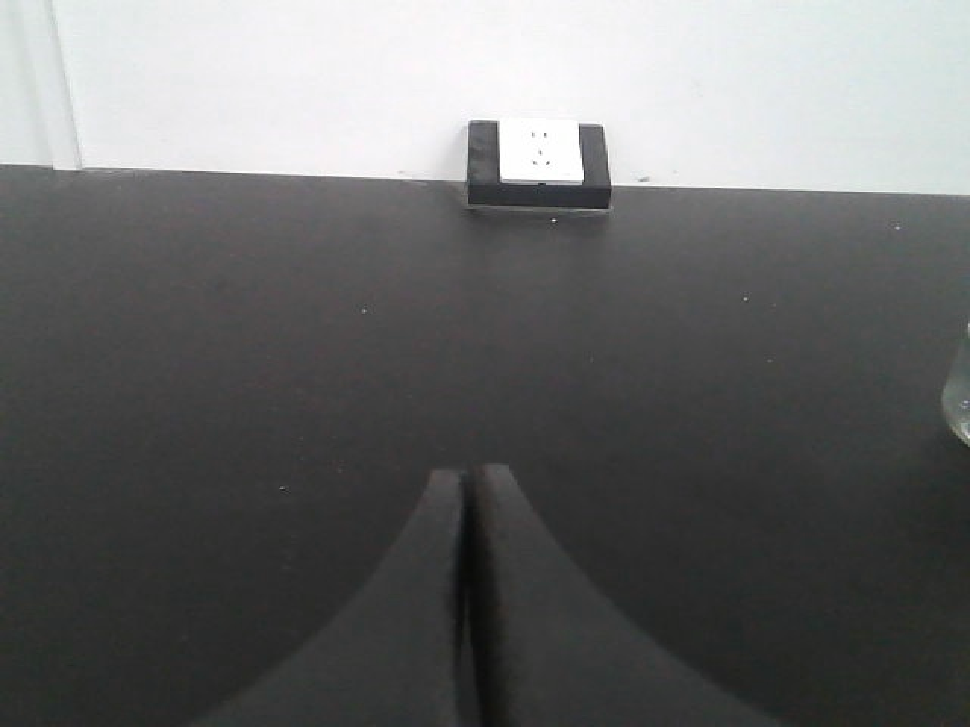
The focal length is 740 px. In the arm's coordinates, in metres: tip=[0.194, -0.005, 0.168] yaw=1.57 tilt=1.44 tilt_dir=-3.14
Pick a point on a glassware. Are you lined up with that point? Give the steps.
Glassware: pixel (958, 397)
Going straight down, the gripper lands: below the image
Gap right in the image: about 0.294 m
Gap up in the image: about 0.269 m
Image right, in the arm's axes = (cos(yaw), sin(yaw)) = (cos(1.57), sin(1.57)) = (0.001, 1.000)
Image up, in the arm's axes = (-sin(yaw), cos(yaw)) = (-1.000, 0.001)
Move = gap right * image right + gap up * image up = 0.294 * (0.001, 1.000) + 0.269 * (-1.000, 0.001) = (-0.269, 0.294) m
Goal = tip + move = (0.194, -0.005) + (-0.269, 0.294) = (-0.075, 0.289) m
Length of the move = sqrt((-0.269)^2 + 0.294^2) = 0.398 m
Lined up (within 0.02 m)? 0.398 >= 0.02, so no
